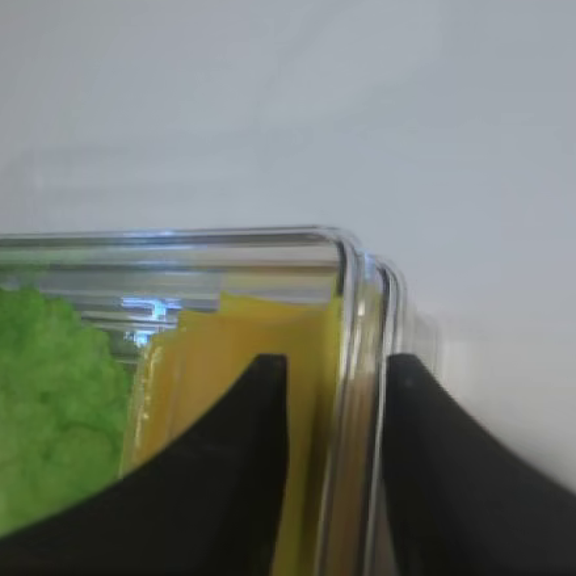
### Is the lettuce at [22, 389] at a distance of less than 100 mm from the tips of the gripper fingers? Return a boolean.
false

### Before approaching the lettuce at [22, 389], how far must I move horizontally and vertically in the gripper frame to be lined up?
left: 103 mm and down: 47 mm

